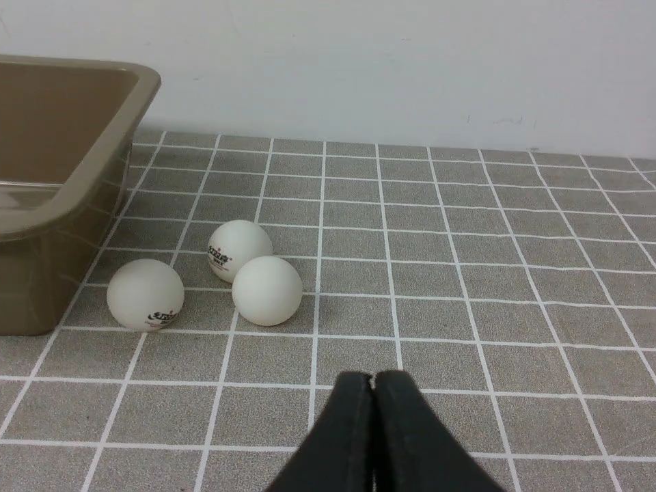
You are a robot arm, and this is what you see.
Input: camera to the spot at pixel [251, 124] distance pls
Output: About 0.578m.
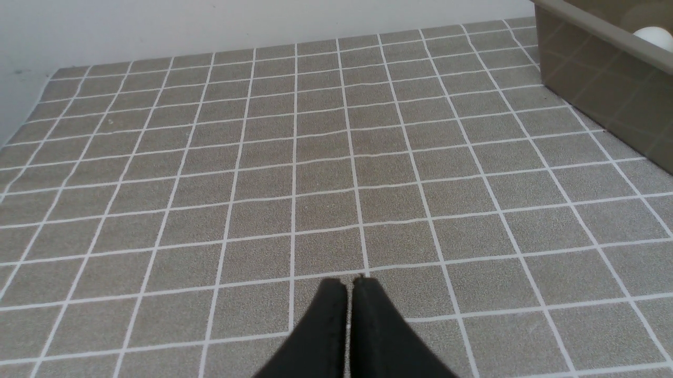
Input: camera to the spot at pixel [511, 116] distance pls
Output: About 0.409m.
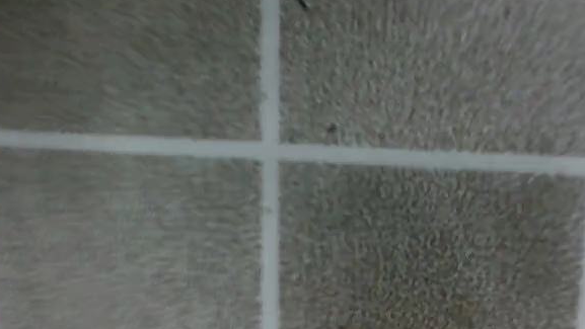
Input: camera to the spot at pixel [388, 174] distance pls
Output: About 0.142m.
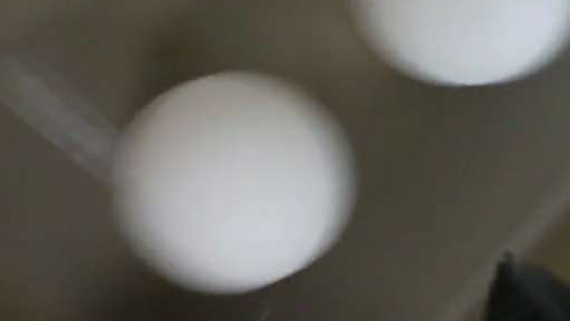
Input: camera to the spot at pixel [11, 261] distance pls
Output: About 0.196m.
